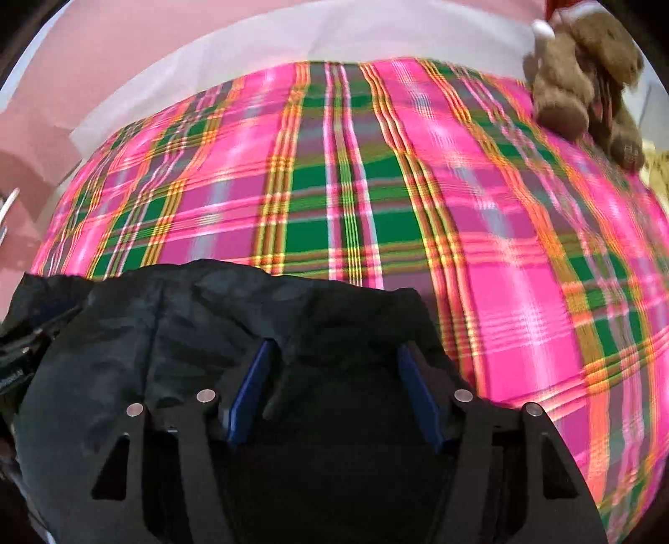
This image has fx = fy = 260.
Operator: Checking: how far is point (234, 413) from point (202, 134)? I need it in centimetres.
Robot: Around 43.4 centimeters
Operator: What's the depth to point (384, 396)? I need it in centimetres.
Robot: Around 10.5 centimeters
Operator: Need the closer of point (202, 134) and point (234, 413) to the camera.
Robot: Point (234, 413)
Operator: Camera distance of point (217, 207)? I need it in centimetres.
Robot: Around 24.8 centimeters
